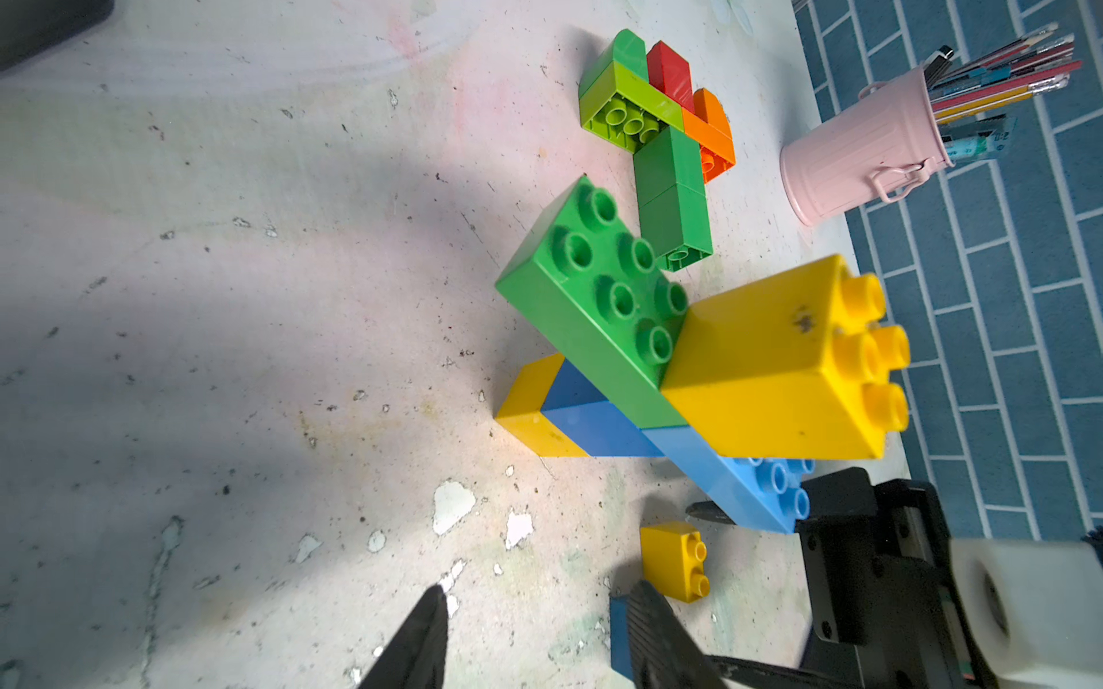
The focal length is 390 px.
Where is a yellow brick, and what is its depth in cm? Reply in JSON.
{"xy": [775, 381], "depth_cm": 8.1}
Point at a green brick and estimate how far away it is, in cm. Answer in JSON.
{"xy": [583, 281], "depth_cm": 9.2}
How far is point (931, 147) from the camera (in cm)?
34.2
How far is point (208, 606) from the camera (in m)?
0.120
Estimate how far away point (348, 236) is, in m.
0.159
